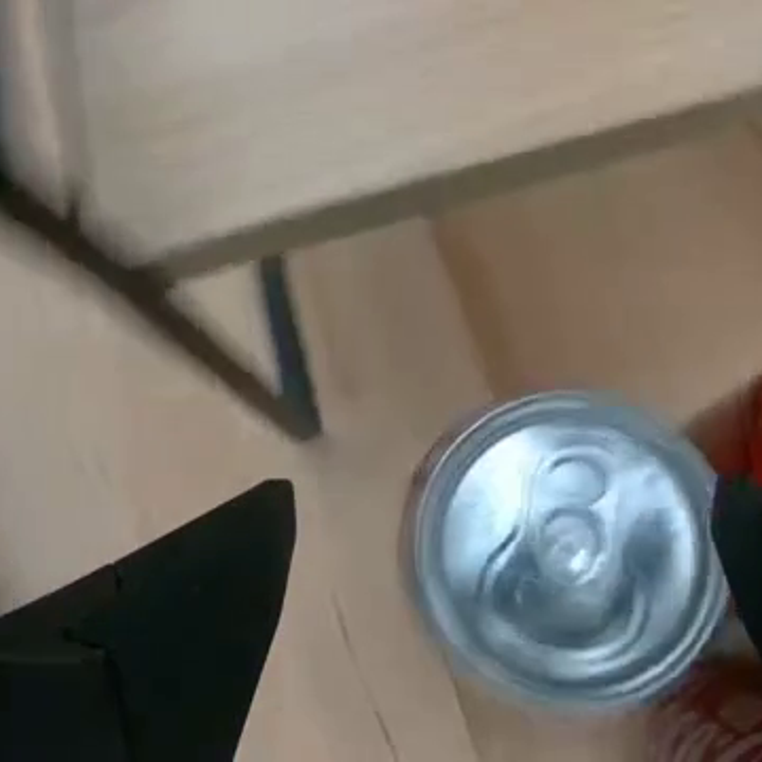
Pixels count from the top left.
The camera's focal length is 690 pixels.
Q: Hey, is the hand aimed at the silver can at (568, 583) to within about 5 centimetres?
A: yep
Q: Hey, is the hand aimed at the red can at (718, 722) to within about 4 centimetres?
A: nope
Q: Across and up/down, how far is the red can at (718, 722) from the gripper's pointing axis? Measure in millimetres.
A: 61 millimetres to the right, 90 millimetres down
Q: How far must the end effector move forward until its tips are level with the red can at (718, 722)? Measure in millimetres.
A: 40 millimetres
